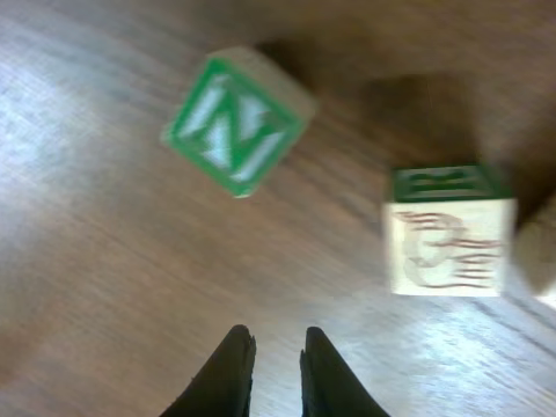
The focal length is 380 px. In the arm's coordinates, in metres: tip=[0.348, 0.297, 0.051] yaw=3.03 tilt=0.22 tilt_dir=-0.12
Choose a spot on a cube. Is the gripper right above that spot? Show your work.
Cube: at (248, 110)
Spot straight below the gripper: (308, 235)
Error right in the picture ≈ -0.014 m
Error up in the picture ≈ 0.053 m
Picture right, in the arm's axes = (cos(yaw), sin(yaw)) = (cos(3.03), sin(3.03)) = (-0.994, 0.111)
Picture up, in the arm's axes = (-sin(yaw), cos(yaw)) = (-0.111, -0.994)
Move = error right × picture right + error up × picture up = -0.014 × (-0.994, 0.111) + 0.053 × (-0.111, -0.994) = (0.008, -0.054) m
Goal = tip + move = (0.348, 0.297) + (0.008, -0.054) = (0.356, 0.243) m
Length of the move = √(0.008² + (-0.054)²) = 0.055 m
Lined up (within 0.02 m)? 0.055 ≥ 0.02, so no
